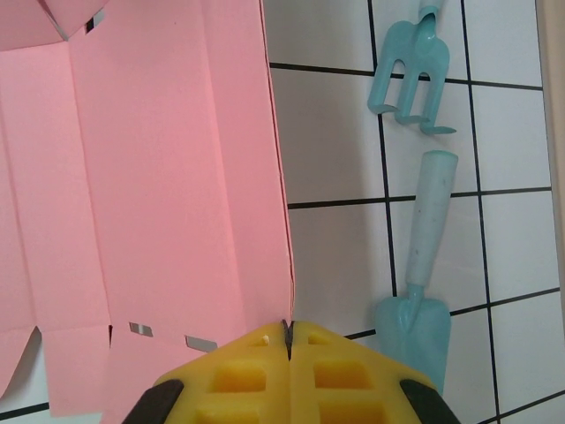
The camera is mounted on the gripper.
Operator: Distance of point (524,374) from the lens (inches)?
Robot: Approx. 12.6 in
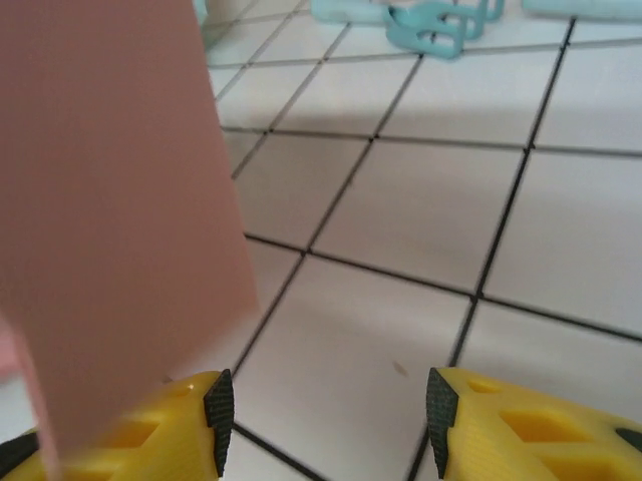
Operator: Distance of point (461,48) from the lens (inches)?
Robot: Approx. 11.7 in
